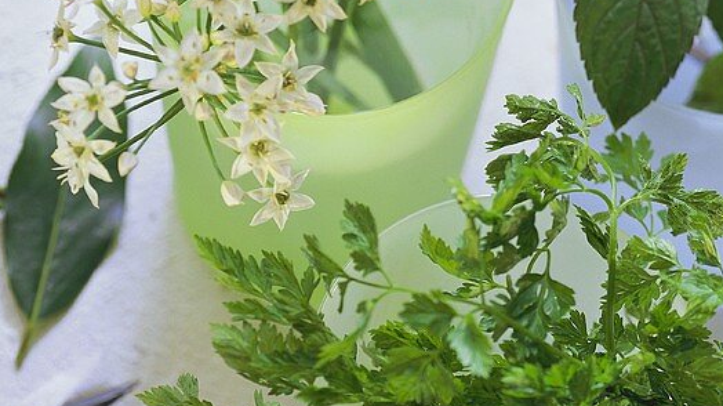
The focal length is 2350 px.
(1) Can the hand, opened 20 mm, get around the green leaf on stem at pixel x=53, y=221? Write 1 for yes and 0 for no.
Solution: 0
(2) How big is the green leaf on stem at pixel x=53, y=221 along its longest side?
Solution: 101 mm.
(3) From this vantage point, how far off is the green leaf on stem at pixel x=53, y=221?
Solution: 743 mm.
